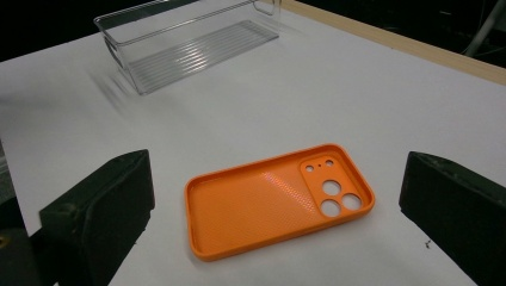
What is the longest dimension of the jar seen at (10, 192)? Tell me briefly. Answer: I don't see any jar in this image.
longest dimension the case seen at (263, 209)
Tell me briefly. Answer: I make the case seen at (263, 209) about 15.6 centimetres.
